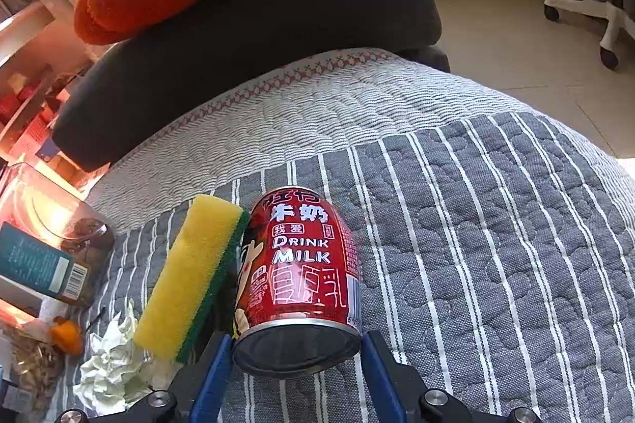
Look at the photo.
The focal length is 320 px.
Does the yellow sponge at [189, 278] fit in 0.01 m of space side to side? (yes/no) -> no
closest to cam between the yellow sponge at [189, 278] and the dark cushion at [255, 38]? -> the yellow sponge
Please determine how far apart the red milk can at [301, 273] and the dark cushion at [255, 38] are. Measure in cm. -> 27.8 cm
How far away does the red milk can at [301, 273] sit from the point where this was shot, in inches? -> 4.4 in
